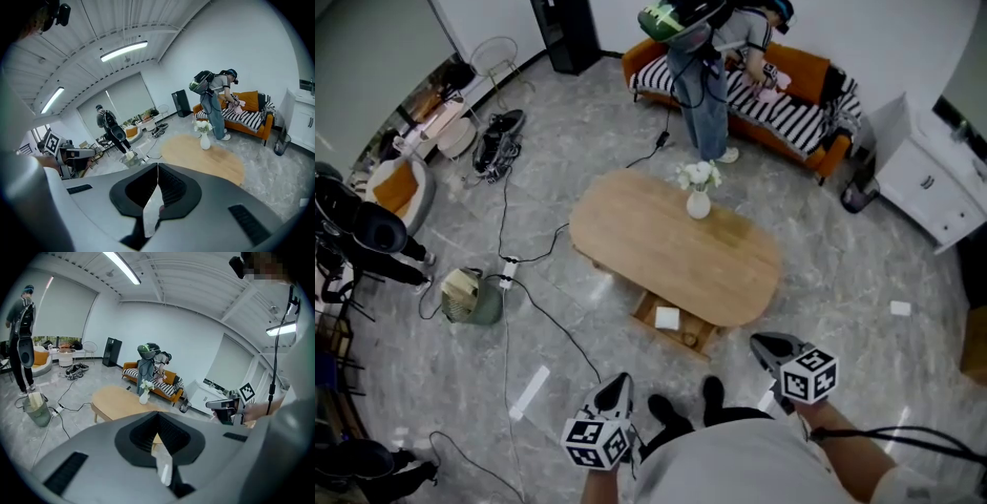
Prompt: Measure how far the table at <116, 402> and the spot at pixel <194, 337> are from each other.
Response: 244 centimeters

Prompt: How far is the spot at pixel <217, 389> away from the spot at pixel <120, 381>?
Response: 305 centimeters

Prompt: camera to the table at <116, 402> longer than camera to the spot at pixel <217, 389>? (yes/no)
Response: No

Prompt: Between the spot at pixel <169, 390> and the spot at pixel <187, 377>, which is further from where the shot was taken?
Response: The spot at pixel <187, 377>

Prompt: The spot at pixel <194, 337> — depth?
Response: 191 centimeters

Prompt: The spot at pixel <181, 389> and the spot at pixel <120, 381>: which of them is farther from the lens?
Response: The spot at pixel <120, 381>

